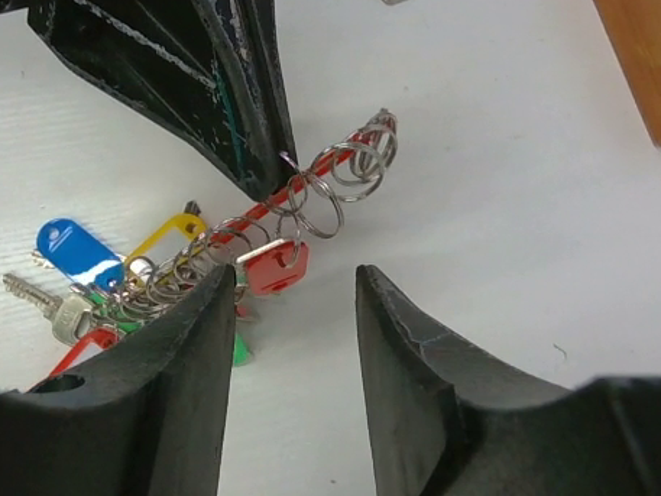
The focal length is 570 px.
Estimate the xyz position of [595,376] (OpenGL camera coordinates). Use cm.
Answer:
(13.8, -6.7, -30.5)

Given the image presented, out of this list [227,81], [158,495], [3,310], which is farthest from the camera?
[3,310]

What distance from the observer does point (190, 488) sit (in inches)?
3.44

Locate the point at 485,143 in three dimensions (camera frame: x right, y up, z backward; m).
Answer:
(0.089, 0.060, -0.325)

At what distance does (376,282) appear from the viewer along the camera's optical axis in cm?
12.9

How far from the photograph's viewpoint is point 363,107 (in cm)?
31.7

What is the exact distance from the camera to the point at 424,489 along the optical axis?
71 millimetres

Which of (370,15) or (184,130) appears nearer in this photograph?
(184,130)

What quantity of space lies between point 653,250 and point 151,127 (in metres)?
0.288

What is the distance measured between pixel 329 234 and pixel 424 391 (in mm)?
224

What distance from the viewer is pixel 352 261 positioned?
295 millimetres

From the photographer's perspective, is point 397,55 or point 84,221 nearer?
point 84,221

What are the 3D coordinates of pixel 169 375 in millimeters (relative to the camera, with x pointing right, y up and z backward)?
(-22, -17, -77)

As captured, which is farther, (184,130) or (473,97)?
(473,97)

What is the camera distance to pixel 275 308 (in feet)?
0.927

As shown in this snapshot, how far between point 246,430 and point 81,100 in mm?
189

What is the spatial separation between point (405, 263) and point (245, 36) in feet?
0.592

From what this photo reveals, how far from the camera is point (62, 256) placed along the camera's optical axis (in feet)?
0.879

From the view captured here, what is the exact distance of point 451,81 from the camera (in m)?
0.331

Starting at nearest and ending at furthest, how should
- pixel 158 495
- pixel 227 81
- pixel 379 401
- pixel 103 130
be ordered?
pixel 158 495, pixel 379 401, pixel 227 81, pixel 103 130

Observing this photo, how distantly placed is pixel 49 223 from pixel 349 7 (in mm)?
209

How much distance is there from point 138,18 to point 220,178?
14.8 cm

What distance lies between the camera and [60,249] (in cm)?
26.8
